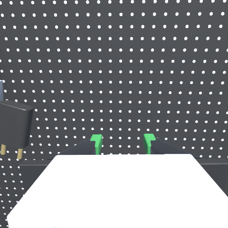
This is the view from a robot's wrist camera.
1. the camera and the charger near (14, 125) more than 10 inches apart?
No
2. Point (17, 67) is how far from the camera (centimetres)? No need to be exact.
16 centimetres
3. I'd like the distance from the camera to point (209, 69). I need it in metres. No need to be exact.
0.15 metres
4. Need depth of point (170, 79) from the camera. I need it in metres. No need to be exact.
0.15 metres
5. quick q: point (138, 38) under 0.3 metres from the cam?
Yes
